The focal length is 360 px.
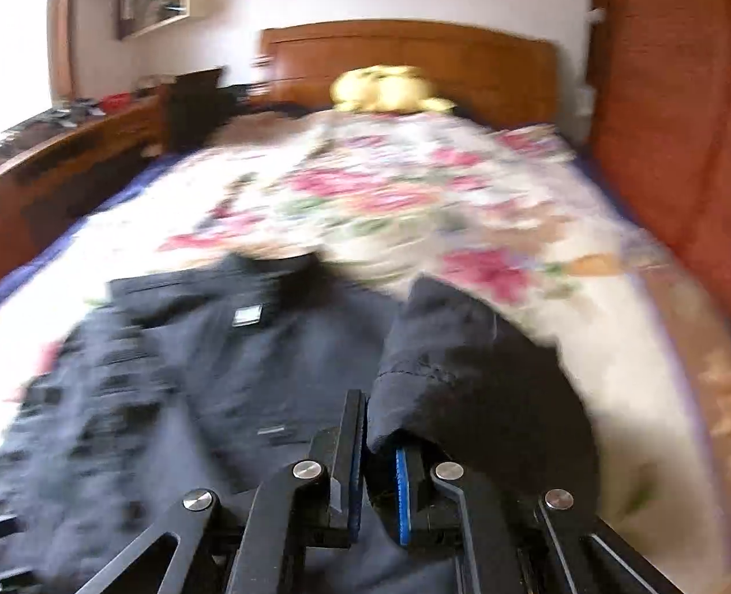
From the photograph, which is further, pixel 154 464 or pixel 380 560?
pixel 154 464

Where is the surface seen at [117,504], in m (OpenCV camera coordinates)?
(-0.214, 0.173, 0.210)

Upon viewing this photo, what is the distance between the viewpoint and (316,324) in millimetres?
400

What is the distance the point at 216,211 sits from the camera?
2.284 ft

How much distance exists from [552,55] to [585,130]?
42.2 centimetres

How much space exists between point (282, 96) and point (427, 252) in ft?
4.594

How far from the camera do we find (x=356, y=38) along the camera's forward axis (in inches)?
52.03

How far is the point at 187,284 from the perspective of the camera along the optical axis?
0.448 metres

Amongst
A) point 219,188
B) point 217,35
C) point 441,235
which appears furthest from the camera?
point 217,35

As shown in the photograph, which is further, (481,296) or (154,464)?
(481,296)

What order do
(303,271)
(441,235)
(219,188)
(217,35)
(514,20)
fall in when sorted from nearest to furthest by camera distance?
(303,271) < (441,235) < (219,188) < (514,20) < (217,35)

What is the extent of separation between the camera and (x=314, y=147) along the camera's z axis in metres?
1.070

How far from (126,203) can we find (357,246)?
0.707m

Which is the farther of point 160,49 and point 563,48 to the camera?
point 160,49

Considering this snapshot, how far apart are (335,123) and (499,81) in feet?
2.500

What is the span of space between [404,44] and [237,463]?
165.6 centimetres

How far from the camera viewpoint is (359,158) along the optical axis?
3.266ft

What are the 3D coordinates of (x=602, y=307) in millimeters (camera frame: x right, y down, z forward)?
(313, 12, 401)

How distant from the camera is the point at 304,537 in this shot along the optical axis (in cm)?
6.4

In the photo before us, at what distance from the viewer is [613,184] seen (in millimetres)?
938

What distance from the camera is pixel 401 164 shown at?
37.27 inches

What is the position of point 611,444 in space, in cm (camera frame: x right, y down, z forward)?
(24.3, 14.5, 27.1)

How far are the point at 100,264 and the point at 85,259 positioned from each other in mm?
71
